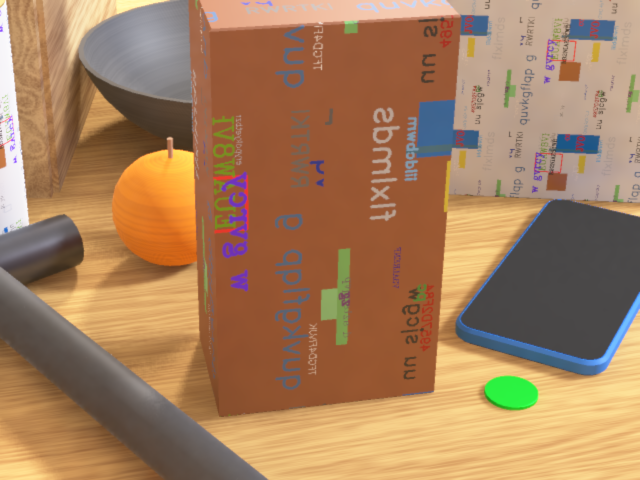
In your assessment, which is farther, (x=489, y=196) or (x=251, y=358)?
(x=489, y=196)

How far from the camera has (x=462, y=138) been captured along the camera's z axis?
711mm

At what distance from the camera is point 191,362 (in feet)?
1.908

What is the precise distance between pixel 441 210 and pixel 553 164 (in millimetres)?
213

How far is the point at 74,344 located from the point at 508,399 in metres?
0.185

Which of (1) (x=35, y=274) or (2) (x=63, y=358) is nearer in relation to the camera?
(2) (x=63, y=358)

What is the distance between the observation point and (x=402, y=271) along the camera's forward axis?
20.87 inches

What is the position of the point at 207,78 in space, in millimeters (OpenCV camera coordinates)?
(-41, -59, 482)

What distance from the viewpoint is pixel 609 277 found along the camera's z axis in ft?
2.089

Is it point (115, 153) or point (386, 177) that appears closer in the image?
point (386, 177)

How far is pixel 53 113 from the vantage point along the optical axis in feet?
2.304

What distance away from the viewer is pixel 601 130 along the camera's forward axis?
0.704 meters

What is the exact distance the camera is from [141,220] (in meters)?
0.625

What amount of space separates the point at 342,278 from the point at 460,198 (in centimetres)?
21.5

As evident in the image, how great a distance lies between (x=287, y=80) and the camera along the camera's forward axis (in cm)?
47.9

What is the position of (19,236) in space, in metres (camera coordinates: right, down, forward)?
(-0.144, -0.002, 0.625)

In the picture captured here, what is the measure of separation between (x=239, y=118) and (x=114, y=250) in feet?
0.679
